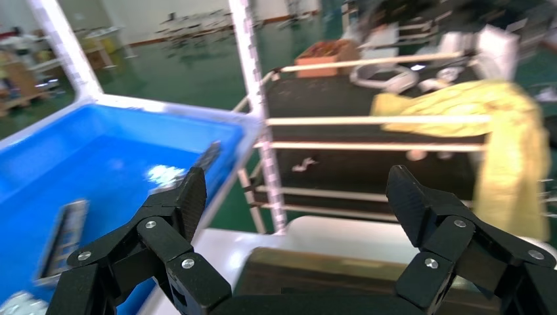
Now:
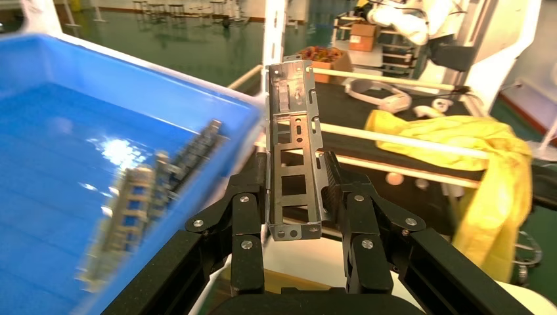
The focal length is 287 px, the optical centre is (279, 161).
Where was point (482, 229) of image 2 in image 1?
[499, 189]
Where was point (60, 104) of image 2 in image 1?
[111, 149]
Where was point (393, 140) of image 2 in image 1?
[395, 120]
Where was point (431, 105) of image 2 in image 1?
[437, 76]
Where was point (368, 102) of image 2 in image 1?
[372, 87]
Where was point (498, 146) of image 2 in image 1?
[497, 107]
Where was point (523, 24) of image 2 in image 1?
out of view
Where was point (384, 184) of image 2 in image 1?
[405, 162]
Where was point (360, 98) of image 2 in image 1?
[363, 85]
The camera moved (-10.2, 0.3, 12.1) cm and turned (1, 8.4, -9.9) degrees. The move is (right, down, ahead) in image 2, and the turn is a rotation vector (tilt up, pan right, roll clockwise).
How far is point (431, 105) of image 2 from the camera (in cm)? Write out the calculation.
In image 1: (437, 76)
Lens distortion: small
Without the rotation = (437, 76) rotated by (-1, -8.4, 9.9) degrees = (396, 110)
Disparity in x = 396 - 431 = -35 px
Pixels from centre = 396 - 279 = 117 px
Depth = (focal length × move right - pixels from centre × move ahead) / disparity = (287 × (-10.2) - 117 × 12.1) / (-35) = (-2927.4 - 1415.7) / (-35) = -4343.1 / (-35) = 124.1 cm
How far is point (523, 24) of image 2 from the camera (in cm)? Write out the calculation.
In image 1: out of view, so can't triangulate
Depth by eye ≈ 141.4 cm
